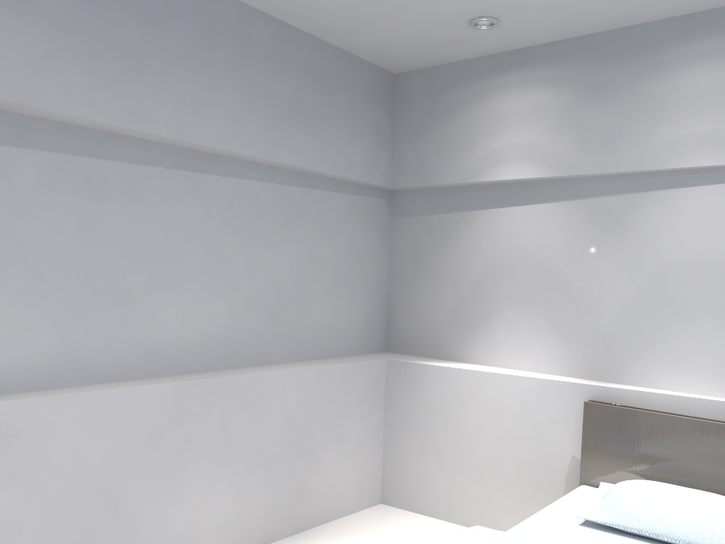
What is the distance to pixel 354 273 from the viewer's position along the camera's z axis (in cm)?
400

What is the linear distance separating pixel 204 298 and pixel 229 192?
56cm

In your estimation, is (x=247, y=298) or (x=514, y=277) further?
(x=514, y=277)

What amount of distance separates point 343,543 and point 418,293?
159cm

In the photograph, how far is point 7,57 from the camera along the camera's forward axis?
227 cm

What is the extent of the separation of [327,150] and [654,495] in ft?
7.84

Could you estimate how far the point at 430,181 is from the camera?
155 inches

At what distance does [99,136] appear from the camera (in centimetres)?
270

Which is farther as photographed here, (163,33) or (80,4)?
(163,33)

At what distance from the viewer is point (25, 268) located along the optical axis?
2485 millimetres

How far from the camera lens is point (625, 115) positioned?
323 cm

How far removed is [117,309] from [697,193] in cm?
279

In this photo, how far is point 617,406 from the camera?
306 cm

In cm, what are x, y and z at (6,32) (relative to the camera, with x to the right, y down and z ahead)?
(-129, -87, 227)

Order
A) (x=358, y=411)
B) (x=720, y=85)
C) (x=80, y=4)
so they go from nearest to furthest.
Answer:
1. (x=80, y=4)
2. (x=720, y=85)
3. (x=358, y=411)

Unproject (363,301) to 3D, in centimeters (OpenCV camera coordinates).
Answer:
(1, 19, 408)

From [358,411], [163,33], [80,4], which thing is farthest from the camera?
[358,411]

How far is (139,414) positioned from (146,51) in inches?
61.9

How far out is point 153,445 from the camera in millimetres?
2781

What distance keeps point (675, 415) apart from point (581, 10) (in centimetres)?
199

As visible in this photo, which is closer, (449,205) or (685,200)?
(685,200)

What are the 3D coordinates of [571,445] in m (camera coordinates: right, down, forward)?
(1.09, 0.90, 3.28)

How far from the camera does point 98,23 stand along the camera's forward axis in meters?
2.54
